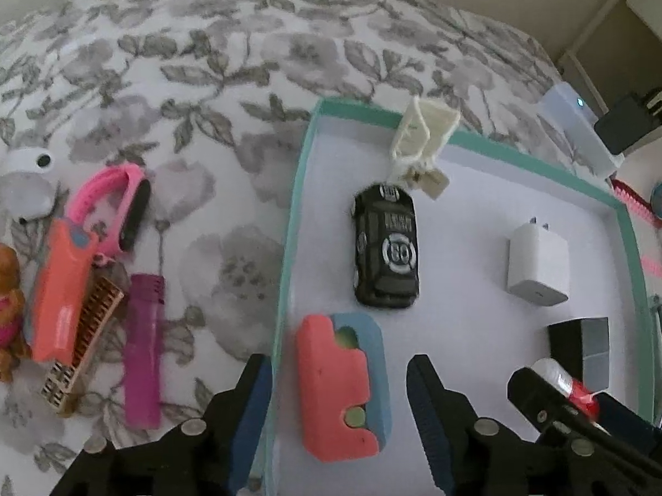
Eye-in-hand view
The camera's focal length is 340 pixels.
Q: Does the salmon-and-blue plastic block at (339,379) measure wider than 6 cm across?
A) Yes
B) No
A: B) No
Q: Which is the more distant of the salmon-and-blue plastic block at (339,379) and the tray at (477,332)?
A) the salmon-and-blue plastic block
B) the tray
A: B) the tray
Q: Ignore everything else; how wide is the toy car at (382,212)?
A) 8.1 cm
B) 2.1 cm
C) 5.1 cm
D) 3.2 cm
A: D) 3.2 cm
Q: What's the length of the vector from the toy car at (382,212) to the tray at (477,332)?
A) 14.1 cm
B) 21.4 cm
C) 9.3 cm
D) 6.1 cm
A: C) 9.3 cm
Q: Give me the depth of the toy car at (382,212).
A) 30.9 cm
B) 53.8 cm
C) 10.2 cm
D) 17.8 cm
A: D) 17.8 cm
